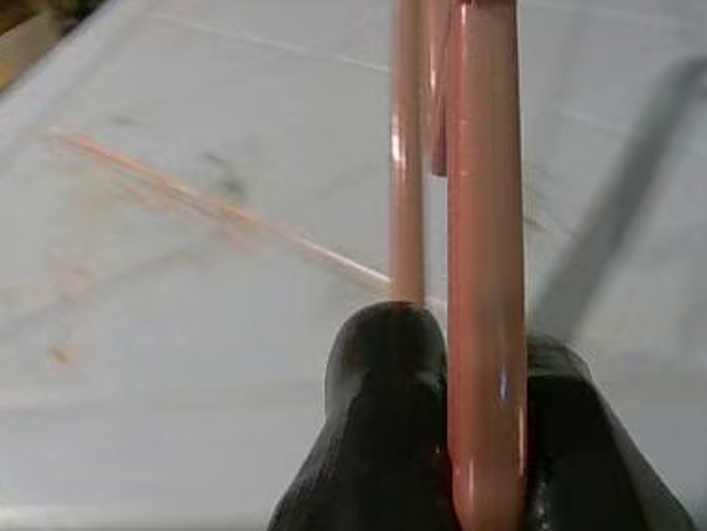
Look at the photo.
distance from camera to the spot at (312, 221) (millimetres)? Number only. 210
Could you figure out which of the spot at (164, 78) and the pink rod at (487, 231) is farther away? spot at (164, 78)
Which of the spot at (513, 10) and the spot at (216, 461) is at the front, depth-wise? spot at (513, 10)
From the camera, how far is the spot at (631, 190) (millimetres)? Number only. 206
How far away from the viewer does the spot at (323, 10) sit (millimetres)? Number only. 383
